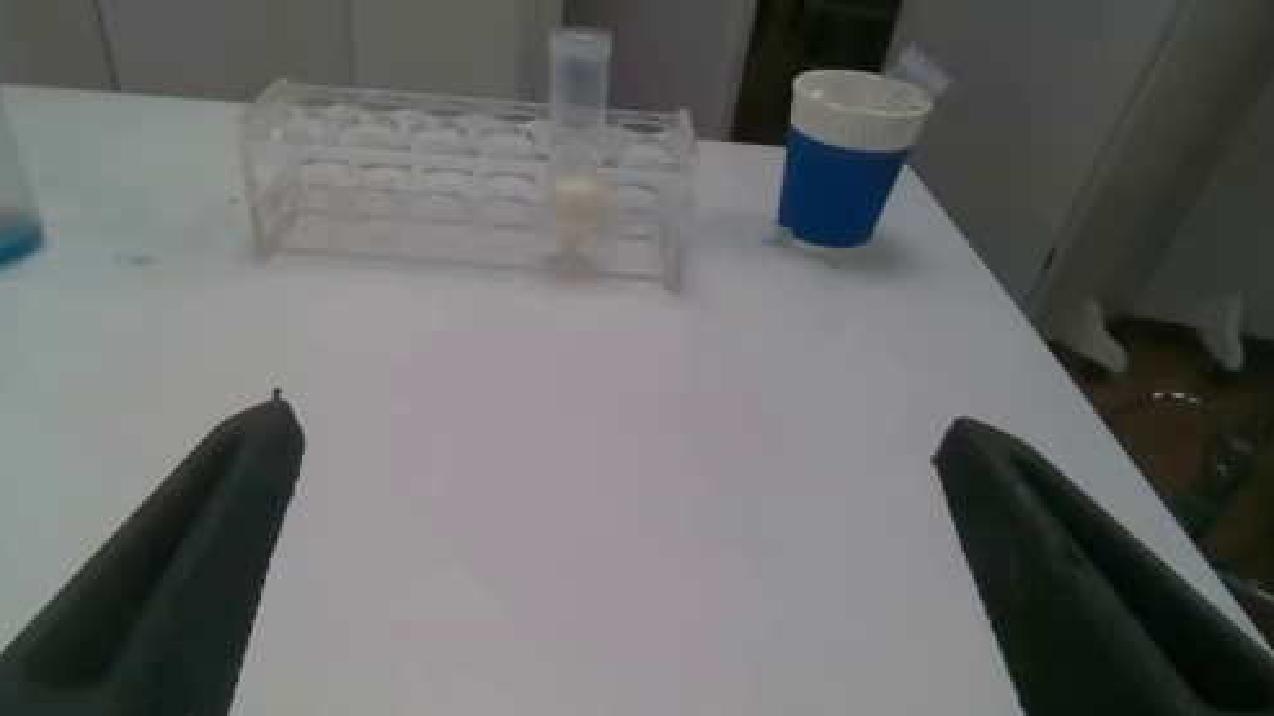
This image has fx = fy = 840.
Prompt: Measure the cup at (856, 112) for me, longest side.
Response: About 10 cm.

Prompt: Give me the width of the cup at (856, 112), please.
Response: About 6 cm.

Prompt: Distance of the cup at (856, 112) from the lens?
Response: About 45 cm.

